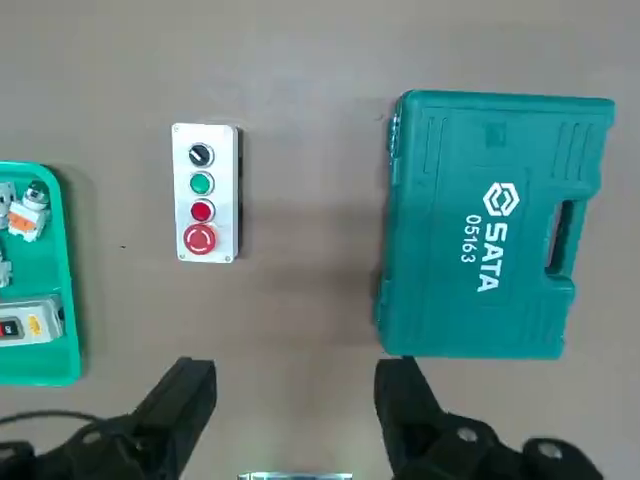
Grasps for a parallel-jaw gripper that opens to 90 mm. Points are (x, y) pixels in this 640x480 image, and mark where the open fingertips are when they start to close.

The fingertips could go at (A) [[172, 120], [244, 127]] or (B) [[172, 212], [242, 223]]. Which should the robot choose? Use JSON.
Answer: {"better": "B", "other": "off_balance"}

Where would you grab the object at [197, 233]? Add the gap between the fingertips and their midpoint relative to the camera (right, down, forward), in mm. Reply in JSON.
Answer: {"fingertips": [[172, 192], [243, 195]], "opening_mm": 90, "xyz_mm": [-145, -64, 488]}

